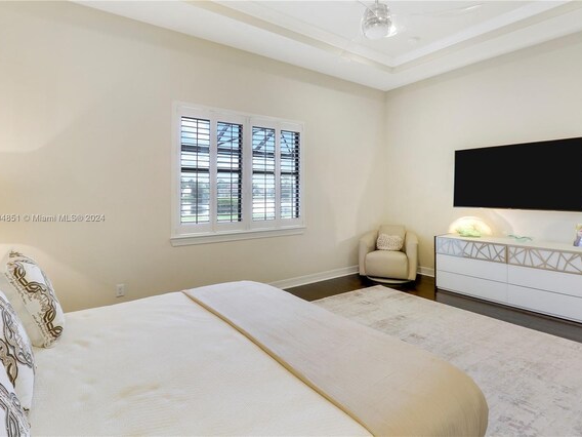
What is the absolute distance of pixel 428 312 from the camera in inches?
137

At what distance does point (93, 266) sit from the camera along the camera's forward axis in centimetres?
315

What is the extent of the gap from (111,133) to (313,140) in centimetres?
252

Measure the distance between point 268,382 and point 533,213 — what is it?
4.09m

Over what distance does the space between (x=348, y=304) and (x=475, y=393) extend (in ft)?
8.26

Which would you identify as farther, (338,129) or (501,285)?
(338,129)

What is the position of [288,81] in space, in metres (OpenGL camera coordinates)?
(-0.03, 1.82, -4.37)

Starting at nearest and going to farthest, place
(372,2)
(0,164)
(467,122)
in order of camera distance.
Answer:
1. (0,164)
2. (372,2)
3. (467,122)

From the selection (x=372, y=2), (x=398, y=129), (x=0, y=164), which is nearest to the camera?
(x=0, y=164)

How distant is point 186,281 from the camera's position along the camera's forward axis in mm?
3680

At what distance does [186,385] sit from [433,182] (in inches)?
184

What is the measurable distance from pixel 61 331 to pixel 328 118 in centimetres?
411

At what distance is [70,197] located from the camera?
302 cm

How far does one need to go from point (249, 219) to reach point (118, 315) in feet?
7.60

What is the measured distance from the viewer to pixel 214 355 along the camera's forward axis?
1395mm

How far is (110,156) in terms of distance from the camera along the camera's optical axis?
10.5ft

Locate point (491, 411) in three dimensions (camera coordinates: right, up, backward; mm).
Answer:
(1166, -1123, -1867)

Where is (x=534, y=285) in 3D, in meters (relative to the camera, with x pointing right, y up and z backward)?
(2.61, -0.72, -3.43)

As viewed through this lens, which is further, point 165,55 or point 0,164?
point 165,55

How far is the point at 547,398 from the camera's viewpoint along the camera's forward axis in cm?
196

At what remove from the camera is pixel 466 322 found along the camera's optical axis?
3176 millimetres

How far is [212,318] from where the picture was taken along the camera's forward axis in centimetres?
183

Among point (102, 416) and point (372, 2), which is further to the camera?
point (372, 2)
